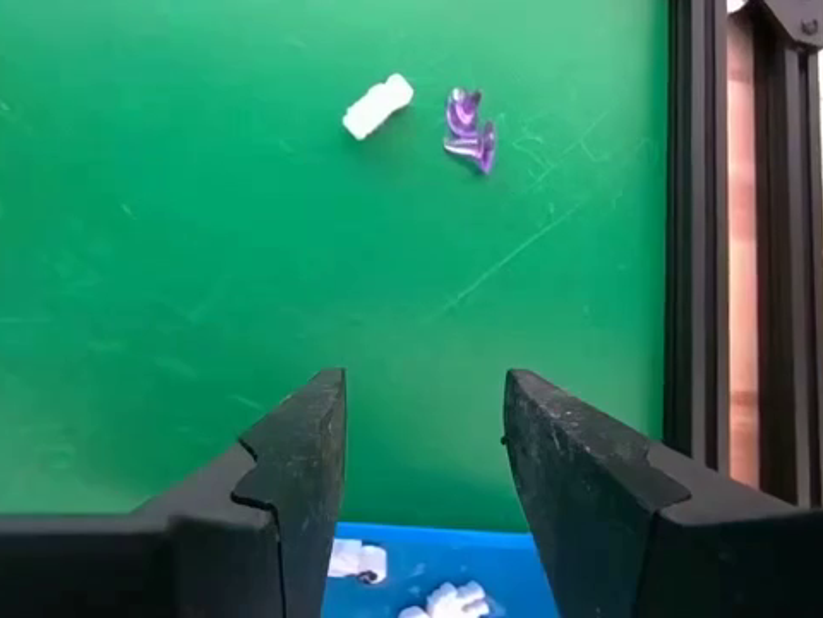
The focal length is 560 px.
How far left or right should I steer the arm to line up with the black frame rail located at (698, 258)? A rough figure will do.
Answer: 13 cm right.
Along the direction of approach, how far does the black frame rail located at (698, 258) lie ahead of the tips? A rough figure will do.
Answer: 15 cm.
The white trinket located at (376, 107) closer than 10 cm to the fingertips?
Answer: No.
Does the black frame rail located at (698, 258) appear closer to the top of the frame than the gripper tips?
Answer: Yes.
